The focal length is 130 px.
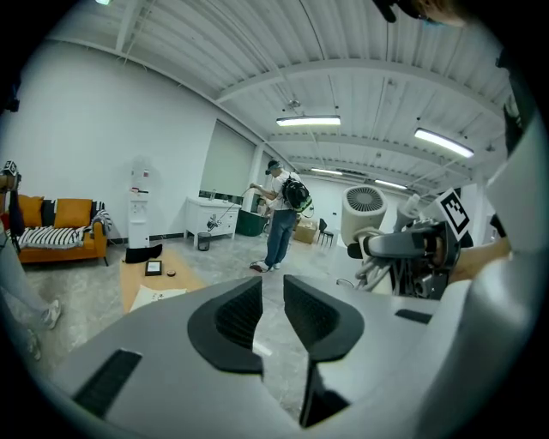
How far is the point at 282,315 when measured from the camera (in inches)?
42.67

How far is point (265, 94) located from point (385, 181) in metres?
4.642

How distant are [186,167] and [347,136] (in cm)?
338.8

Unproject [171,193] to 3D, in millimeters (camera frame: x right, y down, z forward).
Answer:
(-1691, -363, 1843)

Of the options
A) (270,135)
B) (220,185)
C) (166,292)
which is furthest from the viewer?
(270,135)

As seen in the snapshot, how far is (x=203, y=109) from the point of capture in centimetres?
183.4

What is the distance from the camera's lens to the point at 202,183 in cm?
244.3

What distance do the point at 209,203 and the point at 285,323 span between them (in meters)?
1.974

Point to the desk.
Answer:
(137, 276)

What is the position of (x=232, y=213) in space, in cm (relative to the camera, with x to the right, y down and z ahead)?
(-83.2, -3.8, 258.0)

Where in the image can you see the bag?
(159, 297)

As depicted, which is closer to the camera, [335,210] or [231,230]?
[231,230]

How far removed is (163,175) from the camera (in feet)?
5.406

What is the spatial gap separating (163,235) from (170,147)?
4.817 feet

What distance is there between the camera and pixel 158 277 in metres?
0.618

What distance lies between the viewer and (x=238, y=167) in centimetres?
319.3

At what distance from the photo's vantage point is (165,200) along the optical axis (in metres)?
1.763

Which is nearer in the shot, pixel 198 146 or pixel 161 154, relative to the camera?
pixel 161 154

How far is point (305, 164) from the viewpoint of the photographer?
4.574m
